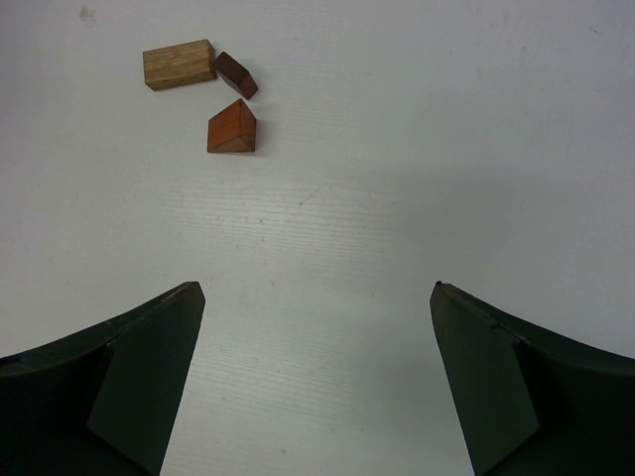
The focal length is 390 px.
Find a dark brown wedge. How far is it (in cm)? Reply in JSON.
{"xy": [236, 74], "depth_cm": 30.2}
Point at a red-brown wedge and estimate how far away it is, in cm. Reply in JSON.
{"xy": [233, 128], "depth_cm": 29.5}
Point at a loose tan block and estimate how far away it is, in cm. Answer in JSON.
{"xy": [179, 63], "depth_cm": 32.4}
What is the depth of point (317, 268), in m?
0.309
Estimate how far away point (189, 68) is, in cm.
32.3
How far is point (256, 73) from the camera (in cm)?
33.1
